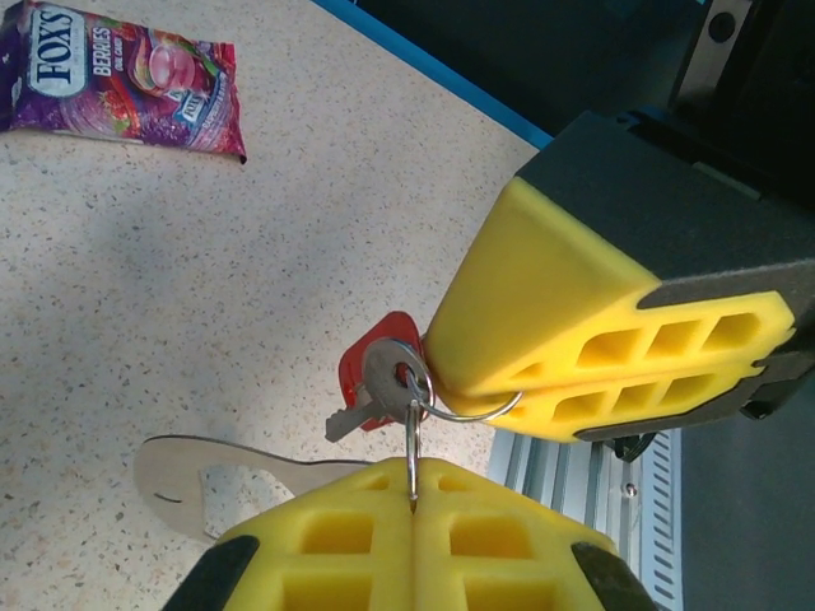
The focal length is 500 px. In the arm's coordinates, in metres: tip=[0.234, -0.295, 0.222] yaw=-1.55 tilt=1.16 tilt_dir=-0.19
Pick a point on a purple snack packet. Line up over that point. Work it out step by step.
Purple snack packet: pixel (121, 77)
Where the gripper would land: (240, 597)
Offset right in the picture ≈ -0.156 m
Offset up in the picture ≈ 0.309 m
Picture right, in the arm's axes = (cos(yaw), sin(yaw)) = (cos(-1.55), sin(-1.55)) = (0.021, -1.000)
Picture up, in the arm's axes = (-sin(yaw), cos(yaw)) = (1.000, 0.021)
Move = offset right · picture right + offset up · picture up = -0.156 · (0.021, -1.000) + 0.309 · (1.000, 0.021) = (0.306, 0.162) m
Goal = tip + move = (0.234, -0.295) + (0.306, 0.162) = (0.540, -0.133) m
Distance to move = √(0.306² + 0.162²) = 0.346 m
Lined up before the move (within 0.02 m)? 0.346 ≥ 0.02, so no
